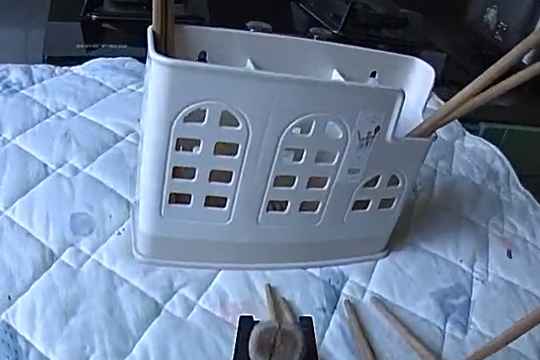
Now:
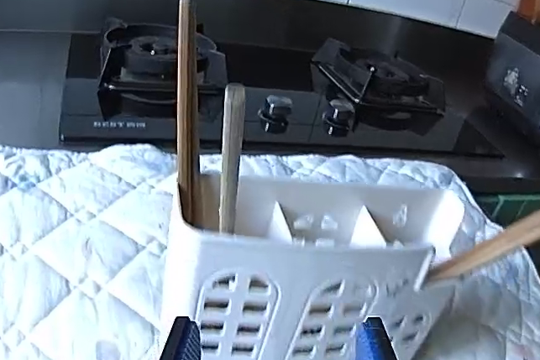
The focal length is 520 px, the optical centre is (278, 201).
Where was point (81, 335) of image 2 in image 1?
[57, 209]
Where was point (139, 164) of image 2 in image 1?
[120, 72]
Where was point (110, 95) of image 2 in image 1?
[93, 24]
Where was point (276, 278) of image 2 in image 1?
[246, 113]
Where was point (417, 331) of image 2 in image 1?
[394, 198]
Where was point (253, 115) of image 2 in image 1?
hidden
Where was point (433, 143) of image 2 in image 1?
hidden
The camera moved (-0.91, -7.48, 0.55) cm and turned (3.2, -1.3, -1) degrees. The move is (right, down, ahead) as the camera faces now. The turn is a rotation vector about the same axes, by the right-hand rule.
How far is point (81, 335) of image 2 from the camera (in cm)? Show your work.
Same point in image 1: (57, 209)
Lens distortion: too large to triangulate
Depth by eye ~ 35.0 cm
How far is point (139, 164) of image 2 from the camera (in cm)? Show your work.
Same point in image 1: (120, 72)
Lens distortion: too large to triangulate
Depth by eye ~ 54.4 cm
